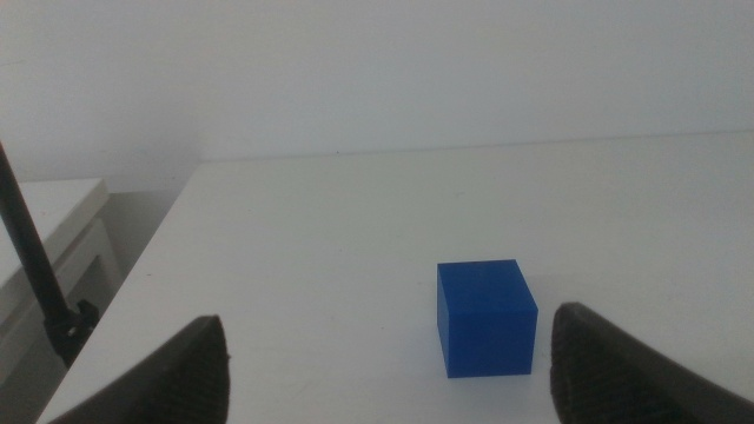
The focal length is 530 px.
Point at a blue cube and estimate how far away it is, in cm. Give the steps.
Pixel: (485, 318)
Endpoints: (485, 262), (490, 376)
Size in pixels = sqrt((490 - 485)**2 + (376 - 262)**2) = 114 px
Real size ~ 6.8 cm
Depth = focal length * real size / size in pixels = 530 * 6.8 / 114 = 31.6 cm
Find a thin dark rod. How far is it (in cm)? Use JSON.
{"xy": [28, 254], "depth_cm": 40.0}
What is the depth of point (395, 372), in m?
0.33
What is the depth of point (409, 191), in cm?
54.0
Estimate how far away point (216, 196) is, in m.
0.56
